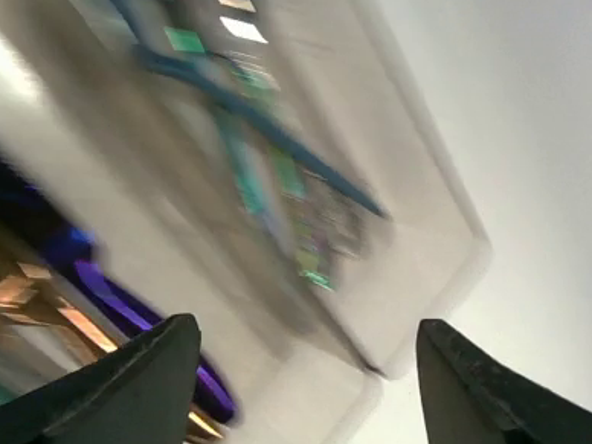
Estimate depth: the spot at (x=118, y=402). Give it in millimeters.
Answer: 94 mm
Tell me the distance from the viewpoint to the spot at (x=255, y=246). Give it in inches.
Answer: 10.3 in
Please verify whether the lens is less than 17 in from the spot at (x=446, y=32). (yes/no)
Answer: yes
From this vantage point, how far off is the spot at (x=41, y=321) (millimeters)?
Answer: 218 mm
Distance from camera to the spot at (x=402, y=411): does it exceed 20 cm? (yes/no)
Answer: yes
